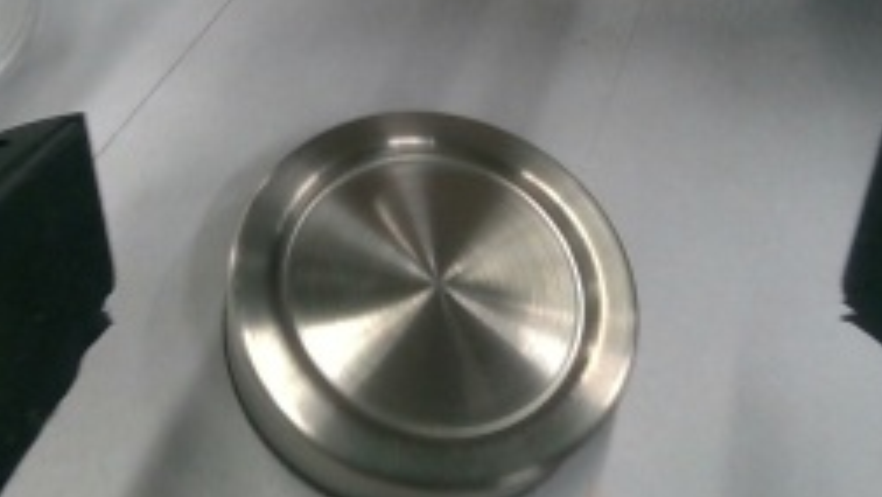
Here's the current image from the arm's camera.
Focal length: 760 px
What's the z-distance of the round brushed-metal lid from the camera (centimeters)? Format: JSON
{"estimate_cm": 13.2}
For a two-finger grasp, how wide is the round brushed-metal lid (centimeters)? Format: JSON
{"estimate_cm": 7.0}
